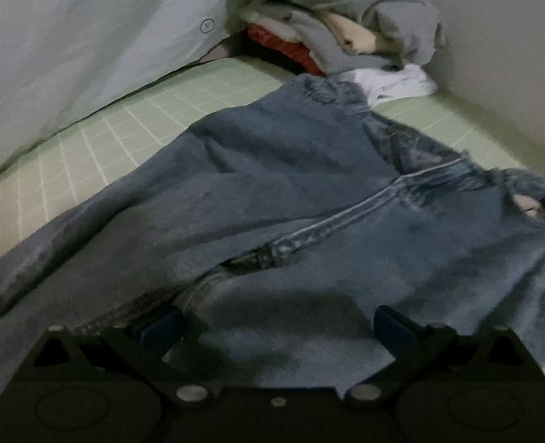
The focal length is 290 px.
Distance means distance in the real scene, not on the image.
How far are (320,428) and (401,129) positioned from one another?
348 mm

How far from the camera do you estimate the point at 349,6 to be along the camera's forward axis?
0.312 m

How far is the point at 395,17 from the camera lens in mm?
293

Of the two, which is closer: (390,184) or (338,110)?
(390,184)

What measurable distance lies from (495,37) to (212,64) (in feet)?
1.745

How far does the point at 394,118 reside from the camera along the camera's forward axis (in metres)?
0.372

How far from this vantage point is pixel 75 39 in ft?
0.904

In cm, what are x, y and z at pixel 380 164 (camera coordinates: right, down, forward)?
(9.8, -5.3, 25.6)

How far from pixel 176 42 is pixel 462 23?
1.638ft

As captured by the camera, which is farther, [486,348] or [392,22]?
[392,22]

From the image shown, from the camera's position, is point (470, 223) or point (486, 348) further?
point (470, 223)

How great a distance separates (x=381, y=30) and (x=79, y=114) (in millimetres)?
452

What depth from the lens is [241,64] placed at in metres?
0.508

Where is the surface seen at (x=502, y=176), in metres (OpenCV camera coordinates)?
(0.242, -0.051, 0.242)

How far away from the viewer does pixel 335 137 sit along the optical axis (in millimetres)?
274

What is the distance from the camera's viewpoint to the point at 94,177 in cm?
28.5

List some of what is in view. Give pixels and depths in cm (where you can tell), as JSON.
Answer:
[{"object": "wall", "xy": [513, 38]}, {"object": "white garment", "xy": [394, 79], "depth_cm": 37.0}, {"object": "green gridded sheet", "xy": [116, 126], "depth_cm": 36.0}]

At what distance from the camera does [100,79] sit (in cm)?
35.4
